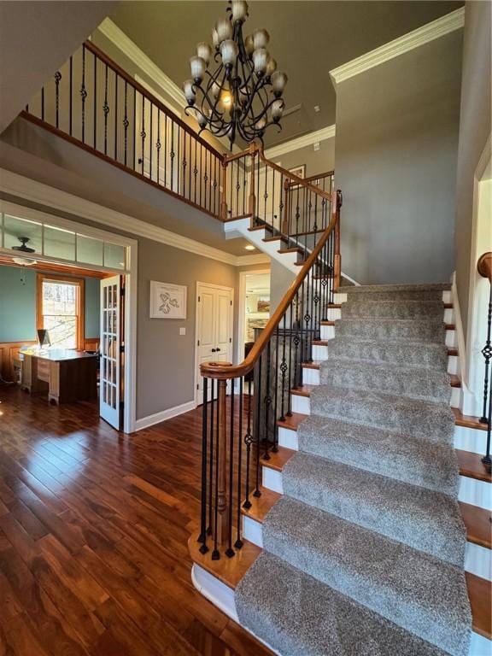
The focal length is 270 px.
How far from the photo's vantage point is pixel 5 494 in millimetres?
2242

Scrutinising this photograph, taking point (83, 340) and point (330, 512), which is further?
point (83, 340)

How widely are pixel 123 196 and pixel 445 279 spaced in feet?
13.2

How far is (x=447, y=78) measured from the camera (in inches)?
136

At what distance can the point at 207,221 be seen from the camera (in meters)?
3.76

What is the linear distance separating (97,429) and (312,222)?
519 centimetres

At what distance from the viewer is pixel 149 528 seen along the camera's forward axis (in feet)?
6.29

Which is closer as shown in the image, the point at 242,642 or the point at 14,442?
the point at 242,642

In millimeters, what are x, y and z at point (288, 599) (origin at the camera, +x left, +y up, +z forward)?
(-188, -1204, 1178)

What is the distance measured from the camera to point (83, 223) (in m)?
2.99

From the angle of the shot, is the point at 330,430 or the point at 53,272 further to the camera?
the point at 53,272

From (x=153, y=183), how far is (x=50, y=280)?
17.3 feet

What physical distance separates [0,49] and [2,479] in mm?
3130

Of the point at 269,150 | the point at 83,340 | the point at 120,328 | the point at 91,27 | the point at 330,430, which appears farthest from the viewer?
the point at 83,340

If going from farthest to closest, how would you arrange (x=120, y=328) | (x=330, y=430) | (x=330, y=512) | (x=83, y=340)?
(x=83, y=340), (x=120, y=328), (x=330, y=430), (x=330, y=512)

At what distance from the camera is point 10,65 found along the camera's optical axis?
1.24 m

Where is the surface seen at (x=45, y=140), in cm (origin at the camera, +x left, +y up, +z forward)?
(156, 146, 206)

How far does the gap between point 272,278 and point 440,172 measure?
2573 millimetres

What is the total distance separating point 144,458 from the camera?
9.46 ft

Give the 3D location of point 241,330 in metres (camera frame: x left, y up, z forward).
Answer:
(0.10, -0.06, 5.66)

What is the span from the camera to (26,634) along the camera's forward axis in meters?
1.28

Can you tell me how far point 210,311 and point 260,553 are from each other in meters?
3.91

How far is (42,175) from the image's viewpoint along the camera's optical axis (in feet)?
7.67
